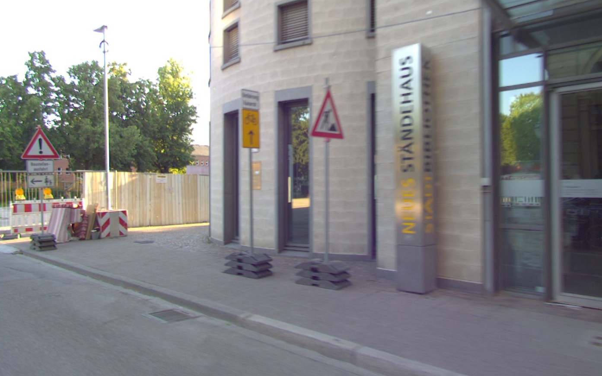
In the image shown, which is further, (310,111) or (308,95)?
(310,111)

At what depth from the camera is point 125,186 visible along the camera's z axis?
15.7 meters

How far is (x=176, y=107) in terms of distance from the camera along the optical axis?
228 feet

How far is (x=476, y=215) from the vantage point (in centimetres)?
575

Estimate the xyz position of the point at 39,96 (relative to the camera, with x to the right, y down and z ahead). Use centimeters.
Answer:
(-2708, -929, 4407)

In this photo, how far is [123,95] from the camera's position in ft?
195

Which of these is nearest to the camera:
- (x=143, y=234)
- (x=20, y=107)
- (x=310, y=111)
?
(x=310, y=111)

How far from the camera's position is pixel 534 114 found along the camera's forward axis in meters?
5.59

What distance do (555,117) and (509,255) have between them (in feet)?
5.89

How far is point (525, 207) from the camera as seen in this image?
616cm

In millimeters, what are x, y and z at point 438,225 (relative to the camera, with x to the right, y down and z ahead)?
(1907, 498, 6022)

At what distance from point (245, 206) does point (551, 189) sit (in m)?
5.90

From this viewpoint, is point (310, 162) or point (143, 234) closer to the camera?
point (310, 162)

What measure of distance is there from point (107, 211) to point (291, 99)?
9726mm

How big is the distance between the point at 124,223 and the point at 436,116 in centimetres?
988

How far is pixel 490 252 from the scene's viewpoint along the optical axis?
18.6ft

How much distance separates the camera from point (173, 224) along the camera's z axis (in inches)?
674

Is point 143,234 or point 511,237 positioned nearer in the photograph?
point 511,237

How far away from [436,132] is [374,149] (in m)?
2.18

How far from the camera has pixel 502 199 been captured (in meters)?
5.75

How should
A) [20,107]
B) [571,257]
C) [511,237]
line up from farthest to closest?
[20,107]
[511,237]
[571,257]

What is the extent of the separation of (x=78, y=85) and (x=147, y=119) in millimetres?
15204

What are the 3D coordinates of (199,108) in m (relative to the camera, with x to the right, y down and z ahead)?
(-16.95, -12.89, 70.91)
